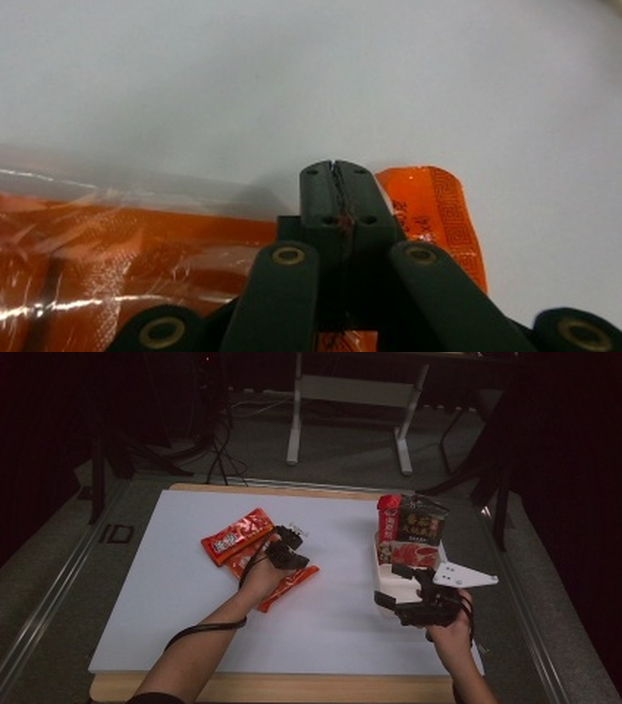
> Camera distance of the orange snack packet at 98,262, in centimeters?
8.2 cm.
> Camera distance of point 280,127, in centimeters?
13.0 cm.
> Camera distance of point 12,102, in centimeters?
11.4 cm.
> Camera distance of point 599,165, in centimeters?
15.3 cm.
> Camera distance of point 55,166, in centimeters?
11.0 cm.
